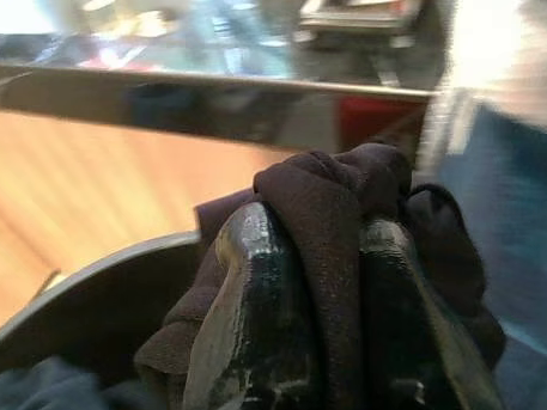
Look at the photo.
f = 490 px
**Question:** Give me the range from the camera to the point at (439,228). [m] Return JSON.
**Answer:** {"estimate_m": 0.124}

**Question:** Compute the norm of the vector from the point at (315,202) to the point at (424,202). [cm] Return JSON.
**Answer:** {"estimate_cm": 5.8}

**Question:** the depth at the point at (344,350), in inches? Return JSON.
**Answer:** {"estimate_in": 2.5}

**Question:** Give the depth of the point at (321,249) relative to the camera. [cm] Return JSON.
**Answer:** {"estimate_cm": 7.2}

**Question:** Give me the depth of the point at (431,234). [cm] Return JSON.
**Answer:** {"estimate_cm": 12.2}

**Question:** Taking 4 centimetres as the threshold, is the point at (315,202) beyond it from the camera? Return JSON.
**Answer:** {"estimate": true}

